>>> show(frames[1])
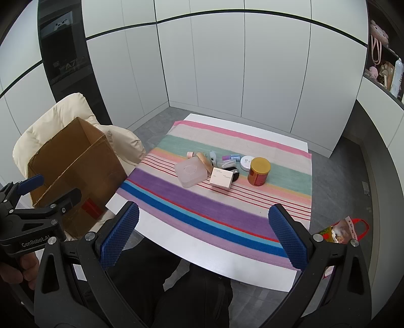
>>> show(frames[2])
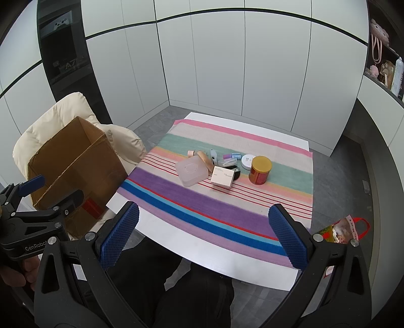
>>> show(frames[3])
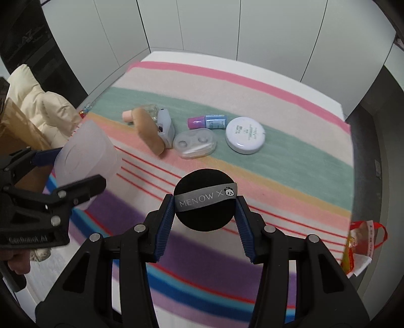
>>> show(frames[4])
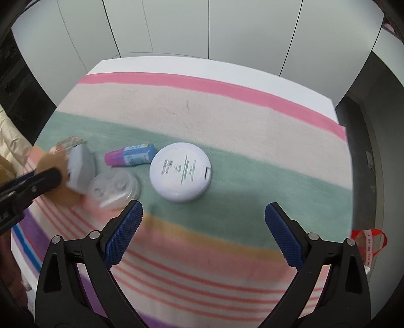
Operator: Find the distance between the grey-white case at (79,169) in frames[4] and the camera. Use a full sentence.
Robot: The z-distance from the camera to the grey-white case at (79,169) in frames[4] is 120mm.
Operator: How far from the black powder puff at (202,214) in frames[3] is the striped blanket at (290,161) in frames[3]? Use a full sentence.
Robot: From the striped blanket at (290,161) in frames[3] to the black powder puff at (202,214) in frames[3] it is 159mm.
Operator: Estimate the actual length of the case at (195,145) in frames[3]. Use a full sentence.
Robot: The object referred to as the case at (195,145) in frames[3] is roughly 57mm long.
